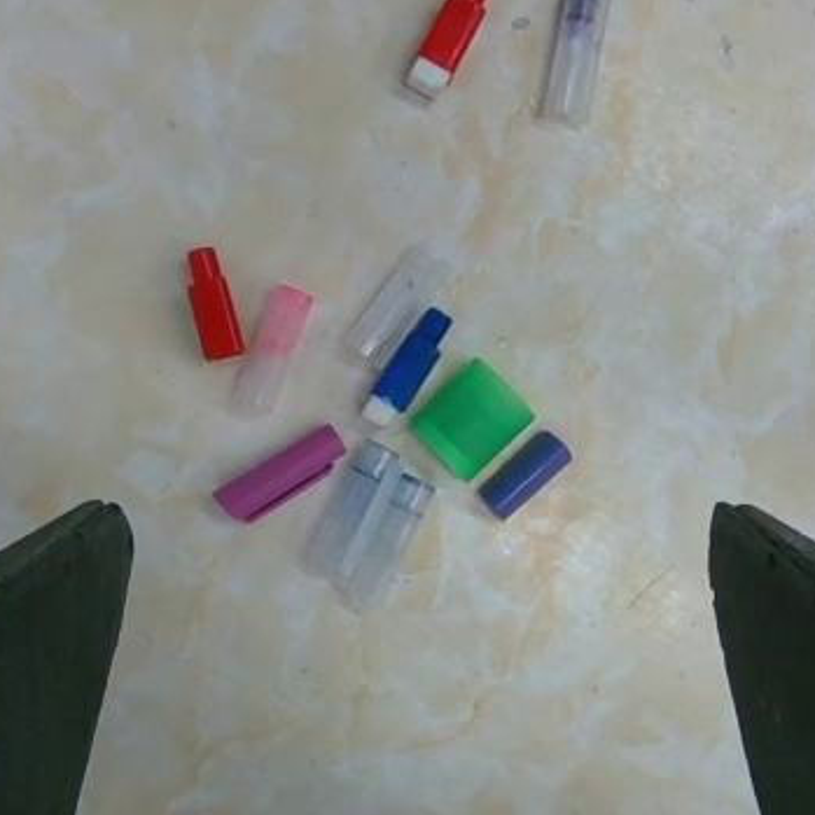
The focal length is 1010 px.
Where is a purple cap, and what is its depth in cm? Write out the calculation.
Pixel: (300, 463)
Opposite edges: (227, 510), (340, 440)
Span in the image = sqrt((340 - 227)**2 + (510 - 440)**2) = 133 px
Real span ~ 4.0 cm
Depth = focal length * real span / span in the image = 1010 * 4.0 / 133 = 30.4 cm
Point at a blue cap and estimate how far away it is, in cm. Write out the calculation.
Pixel: (540, 456)
Opposite edges: (489, 507), (559, 441)
Span in the image = sqrt((559 - 489)**2 + (507 - 441)**2) = 96 px
Real span ~ 3.0 cm
Depth = focal length * real span / span in the image = 1010 * 3.0 / 96 = 31.6 cm
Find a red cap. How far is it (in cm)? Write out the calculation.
Pixel: (216, 323)
Opposite edges: (198, 248), (225, 359)
Span in the image = sqrt((225 - 198)**2 + (359 - 248)**2) = 114 px
Real span ~ 3.5 cm
Depth = focal length * real span / span in the image = 1010 * 3.5 / 114 = 31.0 cm
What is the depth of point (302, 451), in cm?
30.8
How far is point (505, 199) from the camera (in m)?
0.323
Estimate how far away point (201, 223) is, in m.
0.314
